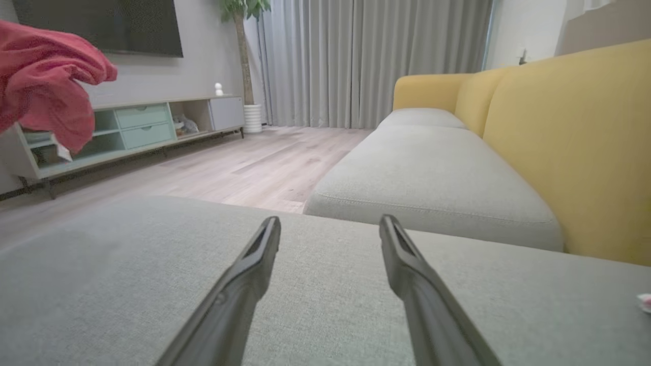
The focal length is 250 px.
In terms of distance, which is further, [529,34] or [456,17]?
[456,17]

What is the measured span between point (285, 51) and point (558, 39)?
10.243ft

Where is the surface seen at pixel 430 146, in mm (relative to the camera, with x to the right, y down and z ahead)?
(380, -208, 916)

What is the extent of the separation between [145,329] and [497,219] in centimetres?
58.2

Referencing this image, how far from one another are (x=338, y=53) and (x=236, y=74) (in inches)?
53.15

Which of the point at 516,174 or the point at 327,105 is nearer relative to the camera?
the point at 516,174

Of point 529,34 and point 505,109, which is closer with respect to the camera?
point 505,109

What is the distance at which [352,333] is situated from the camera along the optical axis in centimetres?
20.9

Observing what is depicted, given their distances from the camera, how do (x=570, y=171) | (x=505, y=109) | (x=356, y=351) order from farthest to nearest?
(x=505, y=109)
(x=570, y=171)
(x=356, y=351)

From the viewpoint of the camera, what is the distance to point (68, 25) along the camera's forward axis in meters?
1.538

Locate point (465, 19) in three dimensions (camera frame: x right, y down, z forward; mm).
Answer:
(1560, -2066, 2730)

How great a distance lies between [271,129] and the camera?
3.591 meters

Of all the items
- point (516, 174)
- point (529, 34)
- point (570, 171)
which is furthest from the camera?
point (529, 34)

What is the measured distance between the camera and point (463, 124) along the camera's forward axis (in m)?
1.585

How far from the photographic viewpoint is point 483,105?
1340 millimetres

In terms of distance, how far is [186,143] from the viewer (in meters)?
2.779

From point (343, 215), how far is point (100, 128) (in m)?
2.155

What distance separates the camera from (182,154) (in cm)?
233.3

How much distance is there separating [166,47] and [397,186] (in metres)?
2.685

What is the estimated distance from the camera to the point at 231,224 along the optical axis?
0.398 m

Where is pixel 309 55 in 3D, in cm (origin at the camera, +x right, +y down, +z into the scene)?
(-22.0, -201.8, 339.0)

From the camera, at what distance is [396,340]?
0.202 meters

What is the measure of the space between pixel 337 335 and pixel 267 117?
13.373 feet
